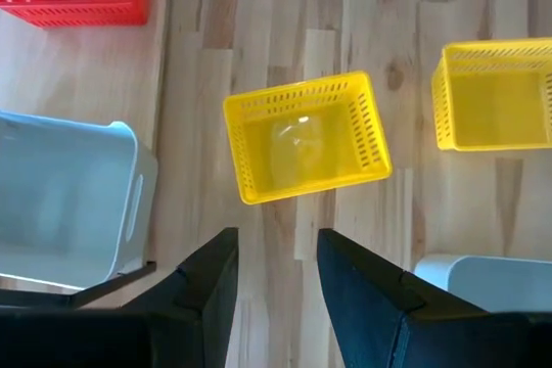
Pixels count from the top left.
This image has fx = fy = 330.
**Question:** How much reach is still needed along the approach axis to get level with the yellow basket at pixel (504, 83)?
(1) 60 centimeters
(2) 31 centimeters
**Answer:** (2) 31 centimeters

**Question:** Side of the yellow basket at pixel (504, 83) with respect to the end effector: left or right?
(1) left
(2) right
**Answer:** (2) right

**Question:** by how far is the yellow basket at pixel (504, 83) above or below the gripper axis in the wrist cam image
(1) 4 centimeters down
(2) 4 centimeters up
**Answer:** (2) 4 centimeters up

